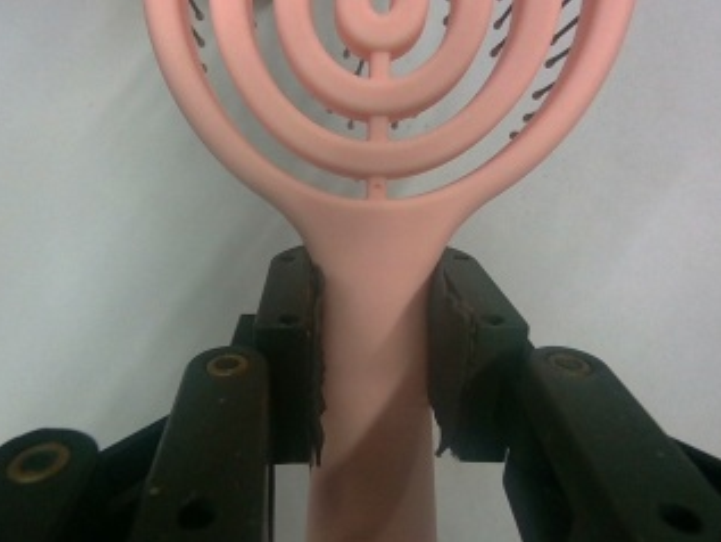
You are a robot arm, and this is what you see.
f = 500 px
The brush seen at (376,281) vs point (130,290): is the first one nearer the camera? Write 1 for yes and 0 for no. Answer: 1
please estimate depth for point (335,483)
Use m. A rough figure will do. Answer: 0.09 m
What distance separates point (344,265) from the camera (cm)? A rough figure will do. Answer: 8 cm
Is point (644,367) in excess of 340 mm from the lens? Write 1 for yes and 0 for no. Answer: 0
